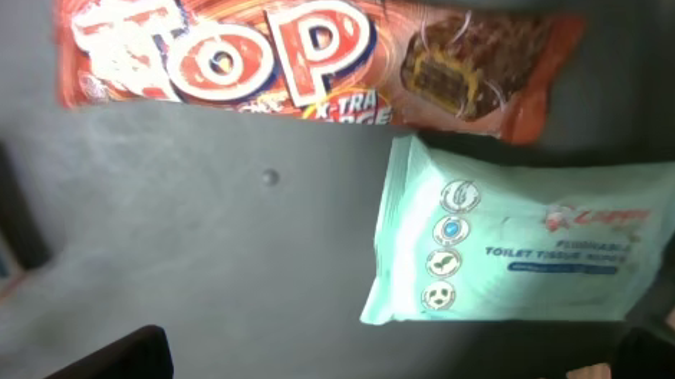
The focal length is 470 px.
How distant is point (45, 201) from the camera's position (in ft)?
0.614

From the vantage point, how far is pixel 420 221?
174 millimetres

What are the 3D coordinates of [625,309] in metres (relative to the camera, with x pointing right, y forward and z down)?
(0.131, 0.198, 0.055)

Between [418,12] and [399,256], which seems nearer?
[418,12]

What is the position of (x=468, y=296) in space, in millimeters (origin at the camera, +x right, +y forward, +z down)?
(54, 188, 44)

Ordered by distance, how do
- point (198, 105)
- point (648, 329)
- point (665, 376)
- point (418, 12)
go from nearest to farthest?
point (665, 376) < point (418, 12) < point (198, 105) < point (648, 329)

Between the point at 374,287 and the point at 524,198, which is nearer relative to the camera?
the point at 524,198

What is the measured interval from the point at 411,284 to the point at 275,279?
58mm

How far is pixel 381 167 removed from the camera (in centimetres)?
18.7

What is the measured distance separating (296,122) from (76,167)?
8.3 cm

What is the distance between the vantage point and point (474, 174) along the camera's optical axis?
16.8 cm

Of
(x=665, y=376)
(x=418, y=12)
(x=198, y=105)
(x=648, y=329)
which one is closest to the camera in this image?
(x=665, y=376)

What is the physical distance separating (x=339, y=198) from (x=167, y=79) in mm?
76

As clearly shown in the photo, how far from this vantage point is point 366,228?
19.5 cm

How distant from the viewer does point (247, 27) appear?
152 mm

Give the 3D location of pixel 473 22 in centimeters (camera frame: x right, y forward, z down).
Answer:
(4.7, 15.7, -5.8)

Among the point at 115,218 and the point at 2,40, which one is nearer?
the point at 2,40

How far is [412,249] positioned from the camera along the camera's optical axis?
179 mm

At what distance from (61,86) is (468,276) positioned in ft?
0.535

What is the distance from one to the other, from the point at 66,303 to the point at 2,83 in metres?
0.088

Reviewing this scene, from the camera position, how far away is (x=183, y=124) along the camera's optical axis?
0.587 ft

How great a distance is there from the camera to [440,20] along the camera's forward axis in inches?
6.15

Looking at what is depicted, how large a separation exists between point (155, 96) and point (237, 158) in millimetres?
37
